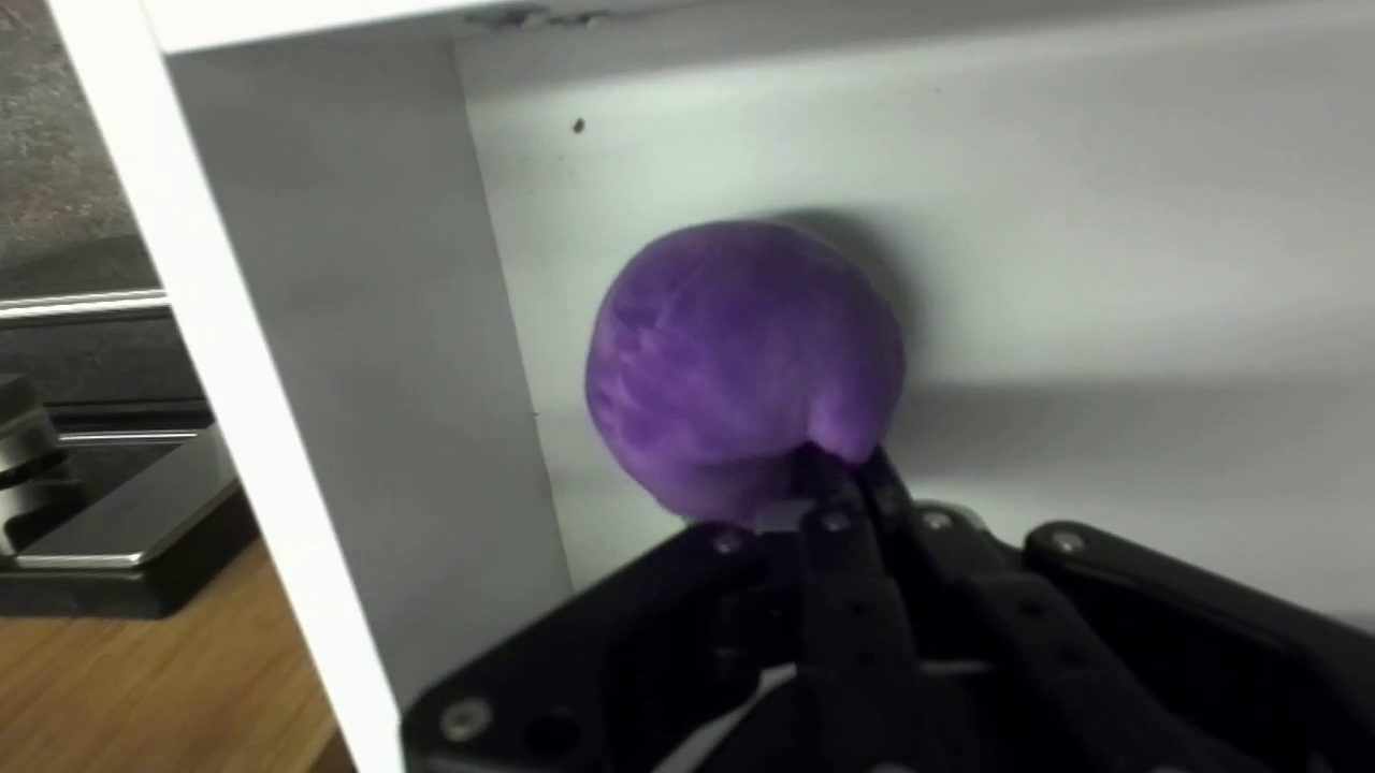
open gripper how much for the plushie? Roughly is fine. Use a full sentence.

The plushie measures 6 centimeters across.

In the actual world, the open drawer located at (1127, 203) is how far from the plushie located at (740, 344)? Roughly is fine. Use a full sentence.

Taking depth into account, the open drawer and the plushie are 10 centimeters apart.

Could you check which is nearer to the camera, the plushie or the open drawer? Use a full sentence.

Of the plushie and the open drawer, the shallower in depth is the plushie.

